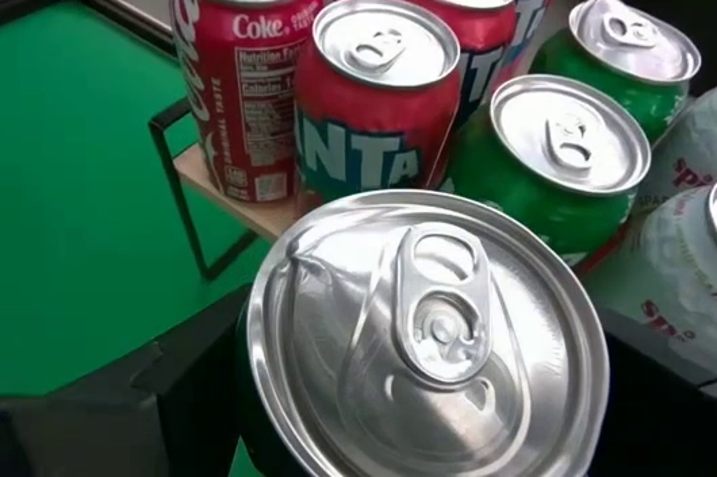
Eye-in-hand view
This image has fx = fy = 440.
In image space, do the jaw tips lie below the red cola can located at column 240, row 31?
yep
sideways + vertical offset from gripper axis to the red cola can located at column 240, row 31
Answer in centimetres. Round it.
left by 6 centimetres, up by 7 centimetres
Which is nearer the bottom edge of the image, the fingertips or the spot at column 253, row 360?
the spot at column 253, row 360
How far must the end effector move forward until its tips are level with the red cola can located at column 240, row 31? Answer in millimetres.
roughly 87 millimetres
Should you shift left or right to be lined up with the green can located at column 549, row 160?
right
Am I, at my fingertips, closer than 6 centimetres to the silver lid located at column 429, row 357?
yep
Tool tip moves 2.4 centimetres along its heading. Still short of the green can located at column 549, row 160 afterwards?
yep
